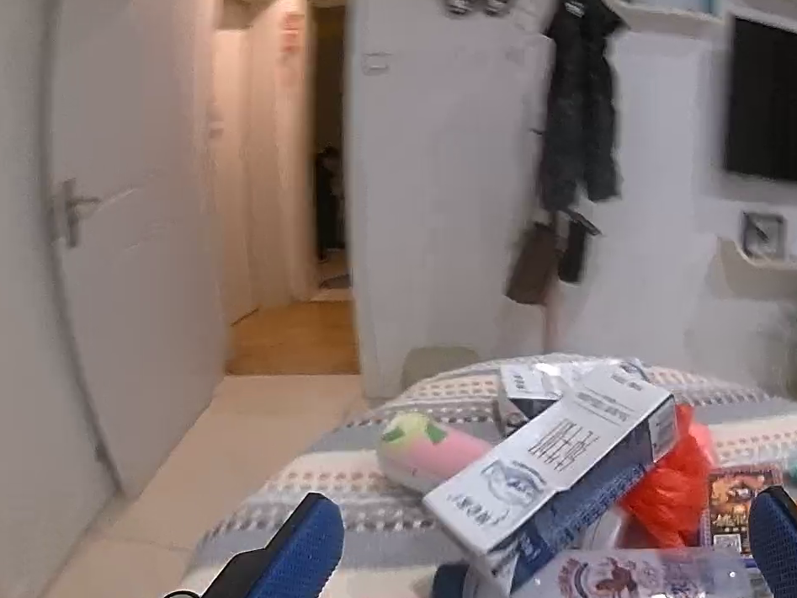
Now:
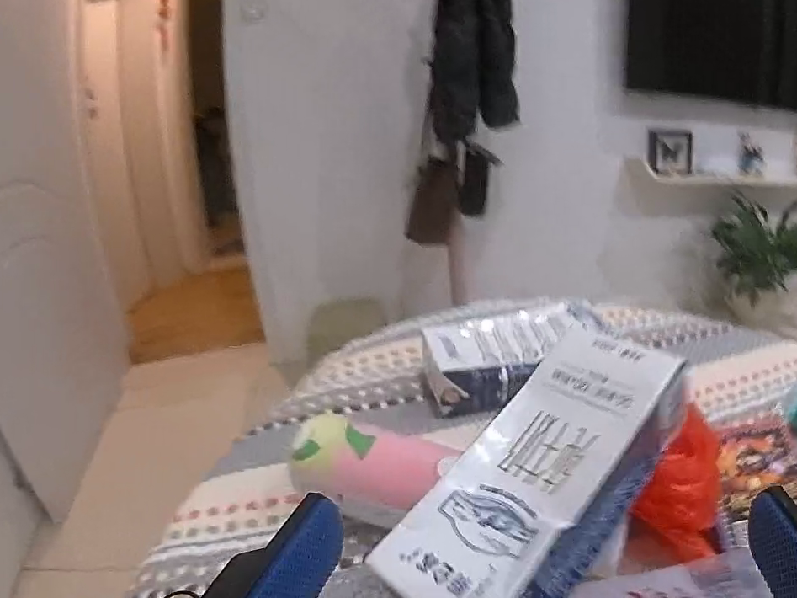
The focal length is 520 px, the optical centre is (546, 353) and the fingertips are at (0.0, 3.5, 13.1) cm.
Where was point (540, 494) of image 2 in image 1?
[552, 471]
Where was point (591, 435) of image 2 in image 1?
[595, 436]
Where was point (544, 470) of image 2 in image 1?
[559, 456]
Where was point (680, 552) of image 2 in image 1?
[658, 542]
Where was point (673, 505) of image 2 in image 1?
[657, 506]
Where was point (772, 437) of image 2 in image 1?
[764, 477]
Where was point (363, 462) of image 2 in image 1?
[436, 448]
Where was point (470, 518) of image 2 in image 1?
[501, 480]
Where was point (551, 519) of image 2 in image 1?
[555, 485]
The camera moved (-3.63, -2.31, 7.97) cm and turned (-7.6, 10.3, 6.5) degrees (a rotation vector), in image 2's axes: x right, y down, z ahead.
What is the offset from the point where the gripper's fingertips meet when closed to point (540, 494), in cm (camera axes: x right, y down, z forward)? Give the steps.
In image 1: (552, 471)
Lens distortion: small
Without the rotation = (552, 471) rotated by (7.6, -10.3, -6.5) degrees = (468, 405)
Disparity in y = 405 - 494 = -89 px
Pixels from centre = 405 - 353 = 52 px
Depth = (focal length * move down - pixels from centre * move ahead) / disparity = (520 * (-2.31) - 52 * 7.97) / (-89) = (-1201.2 - 414.44) / (-89) = -1615.64 / (-89) = 18.2 cm
Right of the camera ≈ -0.2 cm
Down from the camera ≈ 5.1 cm
From the fingertips = (right, down, depth) - fingertips = (-0.2, 5.1, 18.2) - (0.0, 3.5, 13.1) = (-0.2, 1.6, 5.1) cm
Between the fingers? no
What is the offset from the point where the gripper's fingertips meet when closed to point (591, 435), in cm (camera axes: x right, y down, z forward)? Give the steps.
In image 1: (595, 436)
Lens distortion: small
Without the rotation = (595, 436) rotated by (7.6, -10.3, -6.5) degrees = (506, 366)
Disparity in x = 506 - 591 = -85 px
Pixels from centre = 506 - 546 = -40 px
Depth = (focal length * move right - pixels from centre * move ahead) / disparity = (520 * (-3.63) - (-40) * 7.97) / (-85) = (-1887.6 - (-318.8)) / (-85) = -1568.8 / (-85) = 18.5 cm
Right of the camera = (x - centre x) * depth / focal length = (591 - 546) * 18.5 / 520 = 1.6 cm
Down from the camera = (y - centre y) * depth / focal length = (435 - 353) * 18.5 / 520 = 2.9 cm
From the fingertips = (right, down, depth) - fingertips = (1.6, 2.9, 18.5) - (0.0, 3.5, 13.1) = (1.6, -0.6, 5.4) cm
Between the fingers? no
